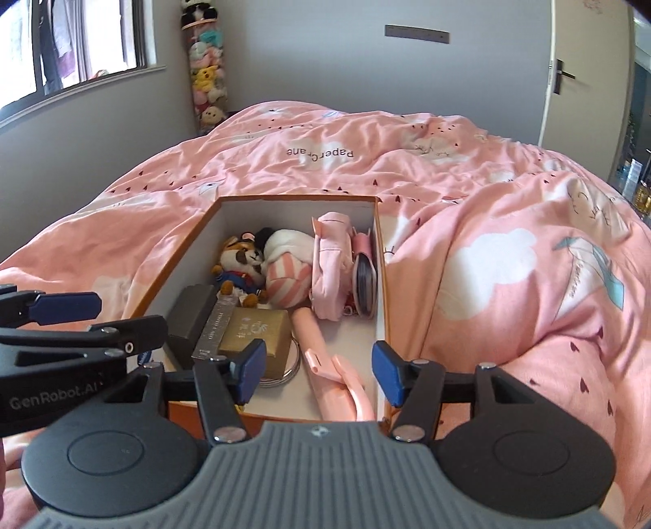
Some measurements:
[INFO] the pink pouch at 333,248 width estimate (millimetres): 44
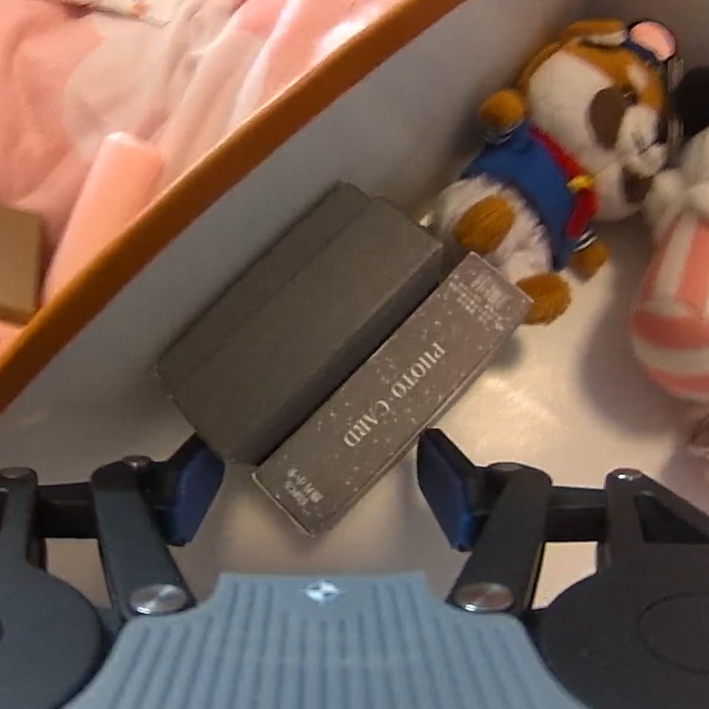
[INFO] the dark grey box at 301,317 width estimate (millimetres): 35
